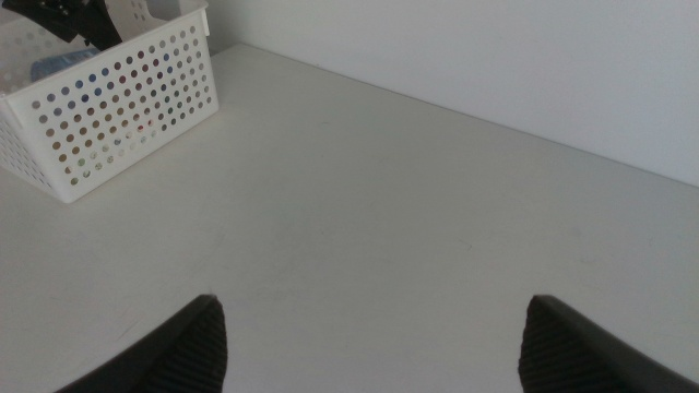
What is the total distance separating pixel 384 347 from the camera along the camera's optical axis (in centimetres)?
38.2

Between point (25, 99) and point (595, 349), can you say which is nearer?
point (595, 349)

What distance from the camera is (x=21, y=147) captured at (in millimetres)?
502

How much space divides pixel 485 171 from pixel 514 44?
0.497ft

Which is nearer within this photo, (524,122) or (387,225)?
(387,225)

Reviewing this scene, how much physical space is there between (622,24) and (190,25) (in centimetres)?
46.9

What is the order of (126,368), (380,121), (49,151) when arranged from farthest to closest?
(380,121) > (49,151) > (126,368)

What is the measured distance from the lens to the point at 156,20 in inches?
26.19

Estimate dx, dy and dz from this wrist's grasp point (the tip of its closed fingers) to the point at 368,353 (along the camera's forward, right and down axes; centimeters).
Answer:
(26.0, 1.2, 8.6)

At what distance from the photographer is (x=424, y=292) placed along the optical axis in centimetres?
42.2

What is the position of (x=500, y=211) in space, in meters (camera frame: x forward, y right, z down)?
(0.495, 0.158, 0.012)

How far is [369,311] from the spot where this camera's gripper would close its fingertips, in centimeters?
29.8

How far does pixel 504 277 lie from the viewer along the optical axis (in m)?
0.429

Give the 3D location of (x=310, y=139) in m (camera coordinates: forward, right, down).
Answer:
(0.627, -0.041, -0.076)

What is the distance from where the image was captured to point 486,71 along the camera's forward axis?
60.4cm

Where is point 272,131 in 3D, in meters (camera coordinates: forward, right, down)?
(0.647, -0.093, -0.089)

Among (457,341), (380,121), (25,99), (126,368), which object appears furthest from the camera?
(380,121)

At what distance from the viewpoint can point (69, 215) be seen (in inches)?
21.03

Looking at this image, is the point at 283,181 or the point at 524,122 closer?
the point at 283,181

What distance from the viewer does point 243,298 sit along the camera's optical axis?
0.429 meters

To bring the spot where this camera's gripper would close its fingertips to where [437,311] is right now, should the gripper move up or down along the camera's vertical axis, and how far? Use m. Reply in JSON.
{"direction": "down", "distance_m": 0.060}

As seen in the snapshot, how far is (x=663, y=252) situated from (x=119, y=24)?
71.7 centimetres

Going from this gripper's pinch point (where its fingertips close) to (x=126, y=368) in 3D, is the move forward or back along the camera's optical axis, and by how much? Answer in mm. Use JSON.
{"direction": "back", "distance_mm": 36}

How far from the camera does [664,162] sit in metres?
0.540

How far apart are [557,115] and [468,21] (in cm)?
15.3

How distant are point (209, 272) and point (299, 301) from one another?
0.095m

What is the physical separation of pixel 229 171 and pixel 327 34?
0.274 m
